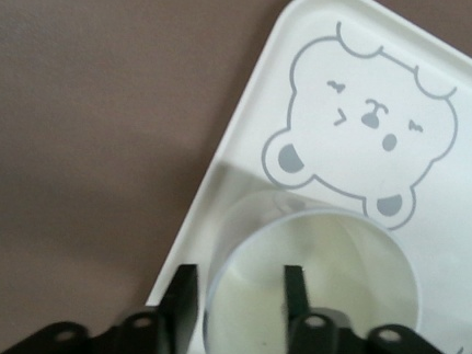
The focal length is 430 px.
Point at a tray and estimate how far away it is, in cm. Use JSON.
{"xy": [364, 116], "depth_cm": 22.5}
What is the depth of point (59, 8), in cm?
19.5
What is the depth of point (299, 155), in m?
0.220
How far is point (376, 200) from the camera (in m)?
0.231
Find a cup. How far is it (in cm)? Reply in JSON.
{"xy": [358, 273], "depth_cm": 18.0}
